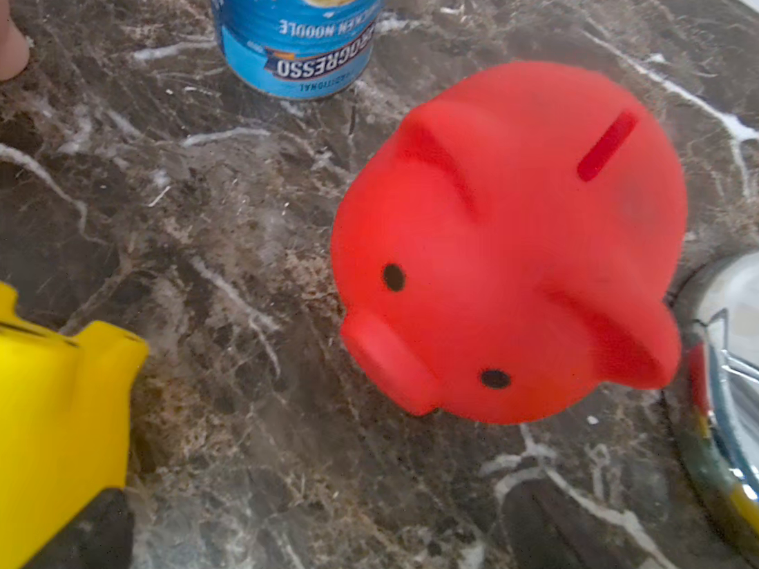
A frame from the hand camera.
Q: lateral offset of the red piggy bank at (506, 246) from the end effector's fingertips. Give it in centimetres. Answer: I'd say 4.5 centimetres to the right.
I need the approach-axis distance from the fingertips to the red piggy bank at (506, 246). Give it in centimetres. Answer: Around 4.0 centimetres forward.
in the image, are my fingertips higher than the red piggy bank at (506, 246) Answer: No.
